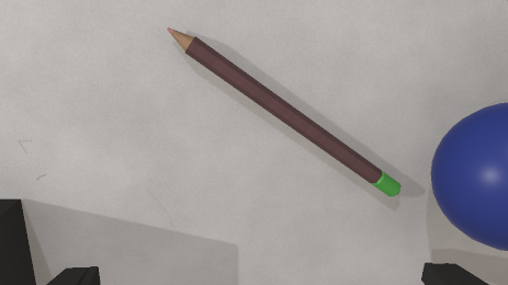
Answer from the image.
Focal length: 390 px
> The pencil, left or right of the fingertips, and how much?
Right: 14 mm.
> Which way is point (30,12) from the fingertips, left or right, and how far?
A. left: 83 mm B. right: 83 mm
A
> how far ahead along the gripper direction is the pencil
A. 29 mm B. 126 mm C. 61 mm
C
